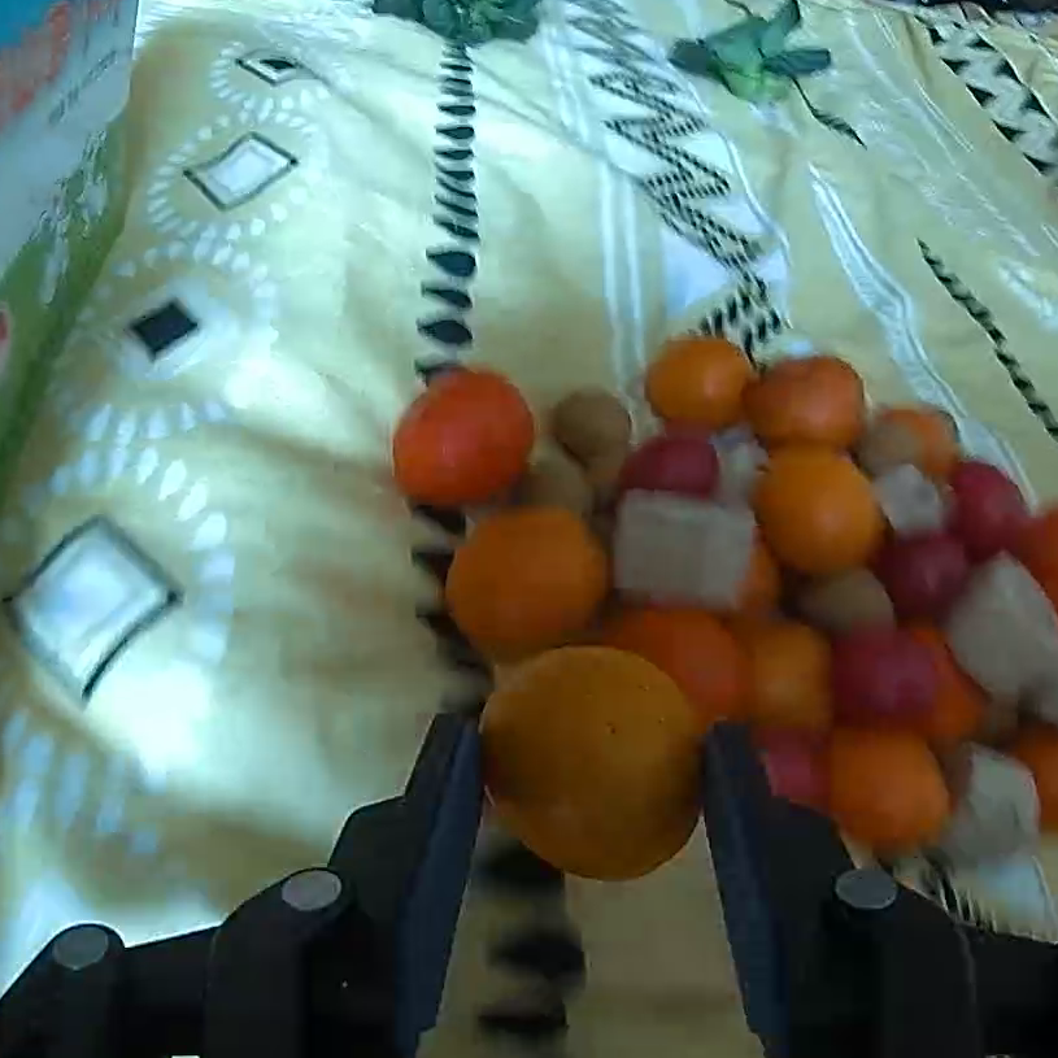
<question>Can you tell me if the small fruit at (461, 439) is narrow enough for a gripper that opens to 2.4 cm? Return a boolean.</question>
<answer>False</answer>
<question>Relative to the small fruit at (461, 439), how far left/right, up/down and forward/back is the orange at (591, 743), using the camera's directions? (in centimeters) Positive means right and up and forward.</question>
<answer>(4, -5, -10)</answer>
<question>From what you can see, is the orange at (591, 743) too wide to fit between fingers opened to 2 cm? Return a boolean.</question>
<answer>True</answer>
